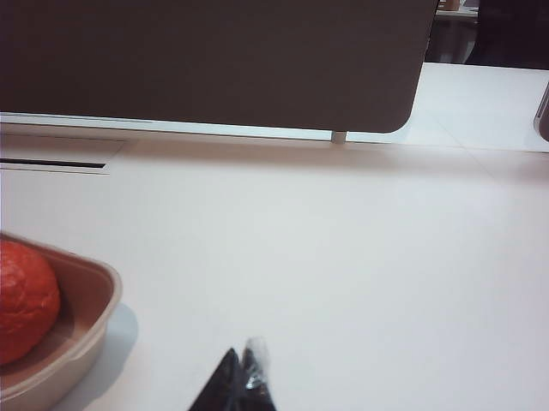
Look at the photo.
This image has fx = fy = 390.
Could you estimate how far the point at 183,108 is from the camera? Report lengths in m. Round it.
About 0.58 m
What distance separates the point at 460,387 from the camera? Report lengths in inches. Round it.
About 10 in
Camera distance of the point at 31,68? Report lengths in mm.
About 551 mm
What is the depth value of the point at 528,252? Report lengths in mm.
About 394 mm
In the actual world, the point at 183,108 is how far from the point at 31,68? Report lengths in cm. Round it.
About 21 cm
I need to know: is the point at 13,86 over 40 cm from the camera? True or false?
True
